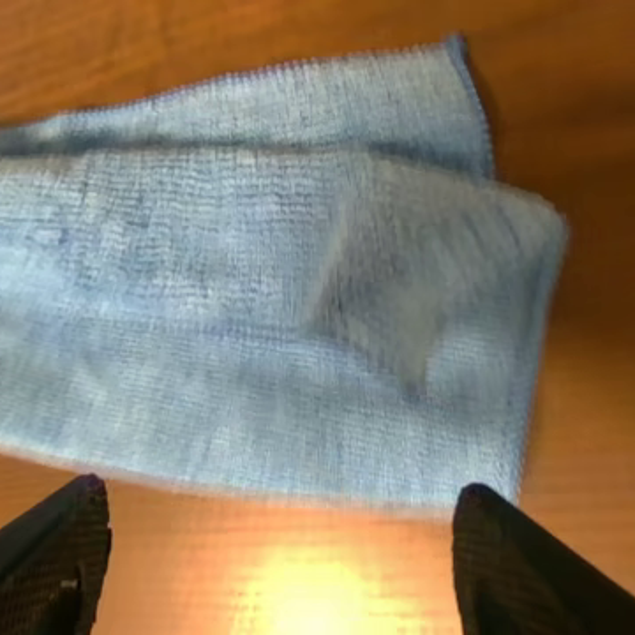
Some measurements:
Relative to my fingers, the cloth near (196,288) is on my left.
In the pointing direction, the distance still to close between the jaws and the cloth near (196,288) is 0.110 meters.
